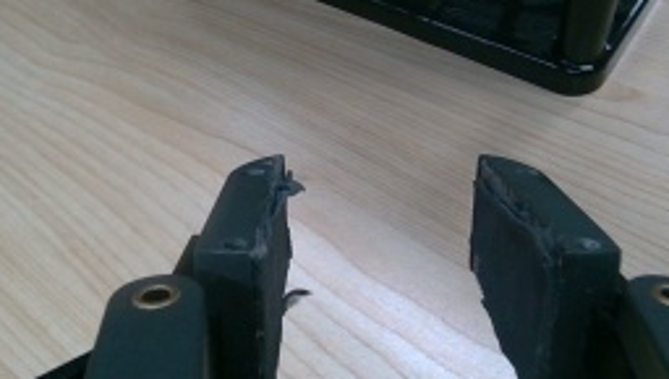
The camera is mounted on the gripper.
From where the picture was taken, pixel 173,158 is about 23.5 centimeters away.
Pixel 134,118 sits 25.1 centimeters from the camera.
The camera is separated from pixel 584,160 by 19.9 centimeters.
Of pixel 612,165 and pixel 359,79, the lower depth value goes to pixel 612,165.
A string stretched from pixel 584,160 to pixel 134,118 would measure 18.6 centimeters.
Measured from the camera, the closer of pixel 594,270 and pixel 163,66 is pixel 594,270.
